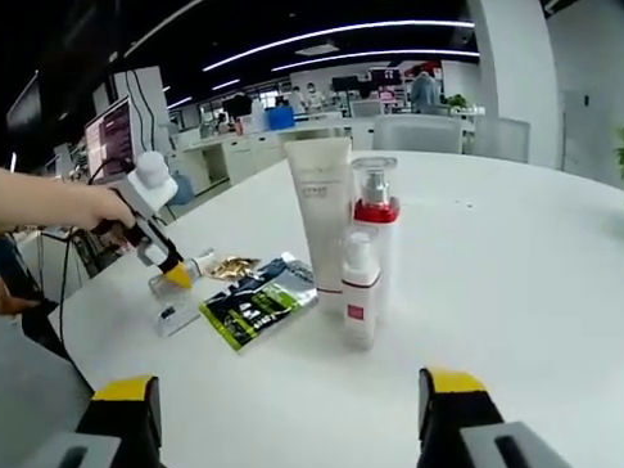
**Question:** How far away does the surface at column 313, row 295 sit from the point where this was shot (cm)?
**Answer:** 33

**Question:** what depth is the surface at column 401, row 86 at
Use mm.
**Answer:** 4123

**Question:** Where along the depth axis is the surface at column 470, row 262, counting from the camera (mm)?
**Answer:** 342

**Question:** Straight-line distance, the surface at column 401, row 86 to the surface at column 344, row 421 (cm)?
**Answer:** 508

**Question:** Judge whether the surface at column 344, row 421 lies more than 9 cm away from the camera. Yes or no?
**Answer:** yes

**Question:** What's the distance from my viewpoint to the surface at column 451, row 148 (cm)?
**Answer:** 106

